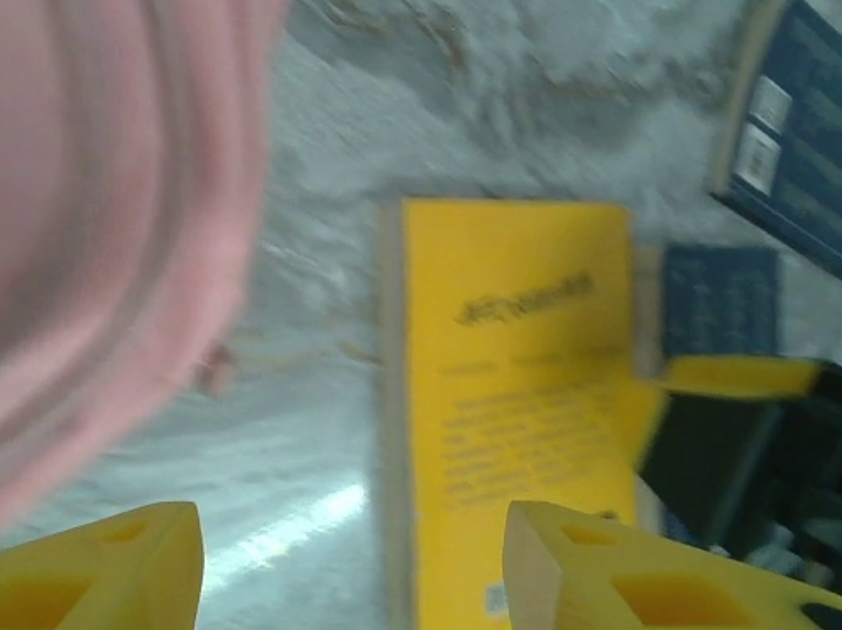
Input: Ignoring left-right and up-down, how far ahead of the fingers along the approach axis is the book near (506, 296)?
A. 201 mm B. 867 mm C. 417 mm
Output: A
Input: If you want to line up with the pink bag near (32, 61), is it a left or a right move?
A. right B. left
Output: B
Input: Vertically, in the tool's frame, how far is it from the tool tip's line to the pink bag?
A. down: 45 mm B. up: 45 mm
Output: B
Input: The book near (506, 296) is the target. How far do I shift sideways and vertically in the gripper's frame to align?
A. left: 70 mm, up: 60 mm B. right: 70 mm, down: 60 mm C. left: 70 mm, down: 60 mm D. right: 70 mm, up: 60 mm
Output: B
